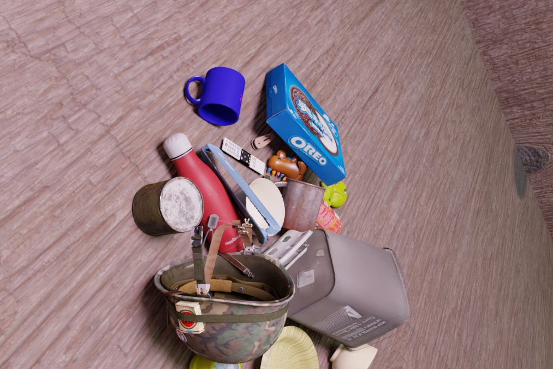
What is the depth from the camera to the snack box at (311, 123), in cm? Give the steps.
Opposite edges: (265, 80), (346, 176)
Physical span parallel to the image plane ≈ 28.6 cm
Apparent span = sqrt((346 - 265)^2 + (176 - 80)^2) = 126 px
Focal length ≈ 500 px
Depth = focal length * physical span / apparent span = 500 * 28.6 / 126 = 113.5 cm
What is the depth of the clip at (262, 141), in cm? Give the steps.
Opposite edges: (251, 145), (274, 137)
Physical span parallel to the image plane ≈ 5.3 cm
Apparent span = sqrt((274 - 251)^2 + (145 - 137)^2) = 24 px
Depth = focal length * physical span / apparent span = 500 * 5.3 / 24 = 110.4 cm
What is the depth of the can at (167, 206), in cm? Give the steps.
Opposite edges: (131, 206), (203, 206)
Physical span parallel to the image plane ≈ 11.8 cm
Apparent span = 203 - 131 = 72 px
Depth = focal length * physical span / apparent span = 500 * 11.8 / 72 = 81.9 cm
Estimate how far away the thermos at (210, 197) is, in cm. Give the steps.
Opposite edges: (176, 132), (236, 252)
Physical span parallel to the image plane ≈ 23.8 cm
Apparent span = sqrt((236 - 176)^2 + (252 - 132)^2) = 134 px
Depth = focal length * physical span / apparent span = 500 * 23.8 / 134 = 88.8 cm
